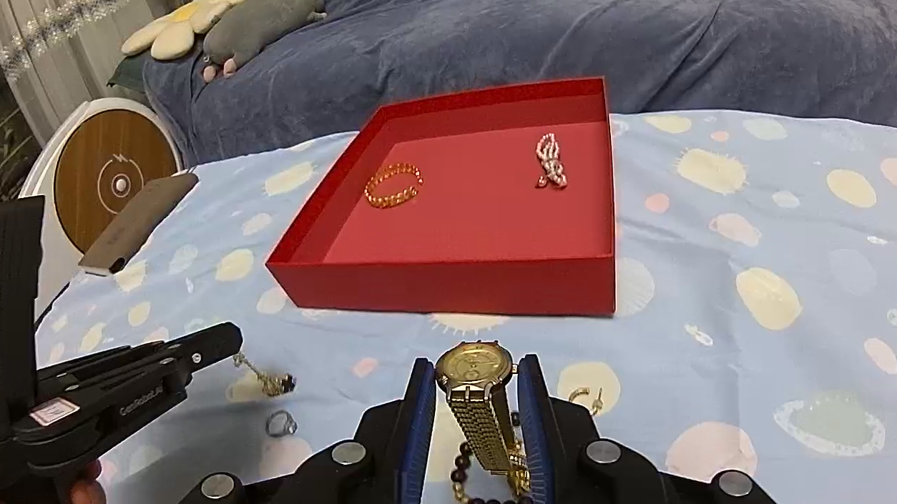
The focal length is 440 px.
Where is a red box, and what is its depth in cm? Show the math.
Position in the image: (483, 240)
Edges: (310, 196), (613, 196)
Apparent span = 613 - 310 = 303 px
Real span ≈ 25.0 cm
Depth = focal length * real span / apparent span = 440 * 25.0 / 303 = 36.3 cm
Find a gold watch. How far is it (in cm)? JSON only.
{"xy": [475, 372], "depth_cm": 12.2}
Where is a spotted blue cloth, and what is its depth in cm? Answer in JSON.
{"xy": [825, 324], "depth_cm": 20.7}
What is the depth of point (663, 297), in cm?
25.9
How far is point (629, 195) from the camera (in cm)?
33.2
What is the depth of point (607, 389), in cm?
22.5
